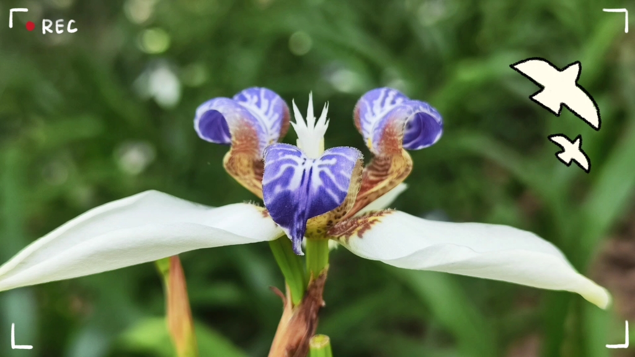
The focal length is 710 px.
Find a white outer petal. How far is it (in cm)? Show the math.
Pixel: (474, 253)
Edge pixels: (342, 239), (605, 289)
Apparent span = sqrt((605 - 342)**2 + (289 - 239)**2) = 268 px
True span ~ 3.3 cm
Depth = focal length * true span / apparent span = 710 * 3.3 / 268 = 8.7 cm
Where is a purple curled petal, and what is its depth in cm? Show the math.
Pixel: (304, 185)
Edge pixels: (270, 214), (350, 147)
Apparent span = sqrt((350 - 270)**2 + (214 - 147)**2) = 104 px
True span ~ 1.4 cm
Depth = focal length * true span / apparent span = 710 * 1.4 / 104 = 9.6 cm
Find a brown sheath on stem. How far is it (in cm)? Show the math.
Pixel: (298, 321)
Edge pixels: (282, 356), (324, 269)
Apparent span = sqrt((324 - 282)**2 + (356 - 269)**2) = 97 px
True span ~ 1.3 cm
Depth = focal length * true span / apparent span = 710 * 1.3 / 97 = 9.5 cm
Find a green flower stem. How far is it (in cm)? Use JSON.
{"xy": [290, 268], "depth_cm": 9.5}
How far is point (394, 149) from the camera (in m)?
0.109
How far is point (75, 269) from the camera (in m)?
0.087
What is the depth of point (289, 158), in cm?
9.4
